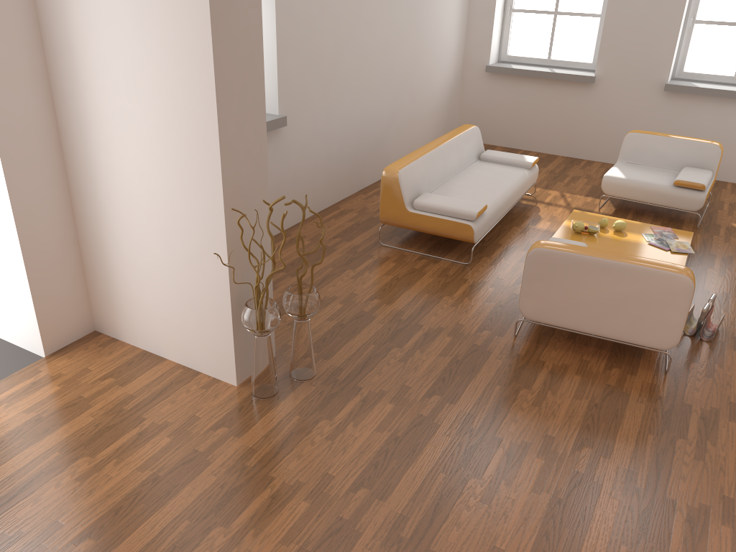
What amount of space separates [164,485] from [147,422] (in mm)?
471

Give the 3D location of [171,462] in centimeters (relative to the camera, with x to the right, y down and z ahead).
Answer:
(-91, 86, 294)

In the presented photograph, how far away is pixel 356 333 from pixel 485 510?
60.8 inches

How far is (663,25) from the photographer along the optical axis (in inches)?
276

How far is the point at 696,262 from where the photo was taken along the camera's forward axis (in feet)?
17.0

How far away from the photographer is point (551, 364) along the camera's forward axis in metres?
3.77

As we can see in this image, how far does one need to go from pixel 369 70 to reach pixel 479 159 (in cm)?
140

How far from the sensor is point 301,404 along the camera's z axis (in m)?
3.36

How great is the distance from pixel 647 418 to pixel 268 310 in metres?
2.05

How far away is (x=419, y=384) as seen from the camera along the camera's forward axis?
3.55 metres

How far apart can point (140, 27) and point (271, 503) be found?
219 centimetres

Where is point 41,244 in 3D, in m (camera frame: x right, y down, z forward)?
(-1.79, -0.17, 3.49)

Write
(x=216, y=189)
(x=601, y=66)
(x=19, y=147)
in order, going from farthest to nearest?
1. (x=601, y=66)
2. (x=19, y=147)
3. (x=216, y=189)

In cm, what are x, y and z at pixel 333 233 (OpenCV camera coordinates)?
(-30, -36, 549)

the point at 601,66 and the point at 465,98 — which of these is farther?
the point at 465,98

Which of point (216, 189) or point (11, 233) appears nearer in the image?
point (216, 189)

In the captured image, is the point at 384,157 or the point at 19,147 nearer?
the point at 19,147

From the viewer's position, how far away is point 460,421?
3.27 m

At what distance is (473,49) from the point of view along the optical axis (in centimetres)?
811

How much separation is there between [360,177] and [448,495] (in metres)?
4.23

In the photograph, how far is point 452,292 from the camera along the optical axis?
456cm

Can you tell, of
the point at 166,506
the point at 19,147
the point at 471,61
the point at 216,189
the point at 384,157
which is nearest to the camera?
the point at 166,506

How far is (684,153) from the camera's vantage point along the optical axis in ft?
20.4
